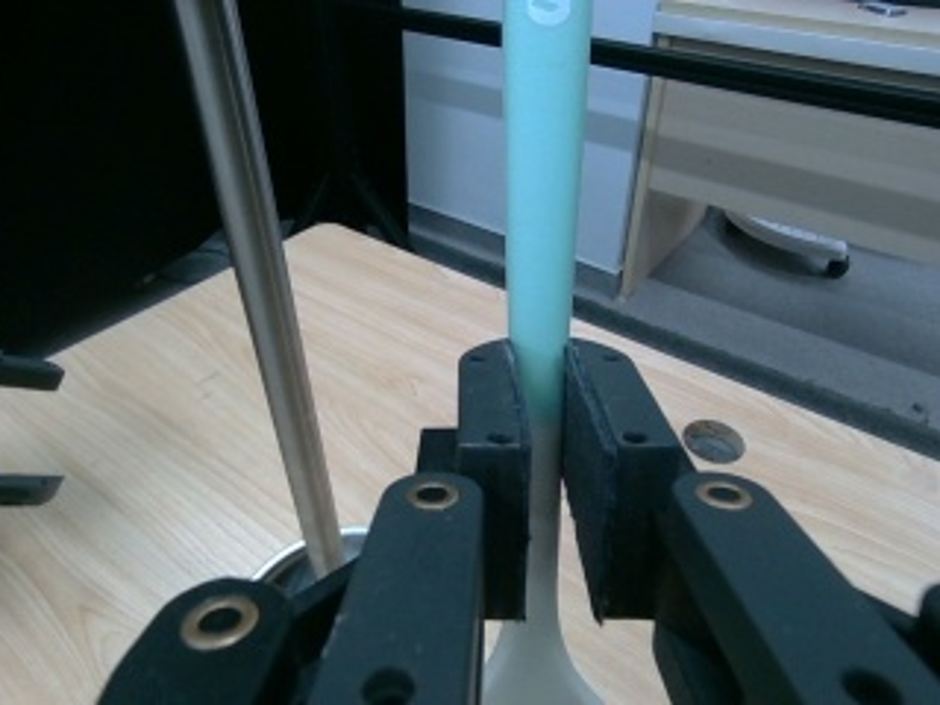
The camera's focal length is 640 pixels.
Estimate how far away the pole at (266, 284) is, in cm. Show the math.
True span: about 1.8 cm
Endpoints: (240, 290), (289, 280)
Apparent span = sqrt((289 - 240)^2 + (290 - 280)^2) = 50 px
Depth = focal length * true span / apparent span = 640 * 1.8 / 50 = 23.0 cm
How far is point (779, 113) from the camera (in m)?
1.317
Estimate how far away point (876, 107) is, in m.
0.946
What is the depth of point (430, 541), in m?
0.062
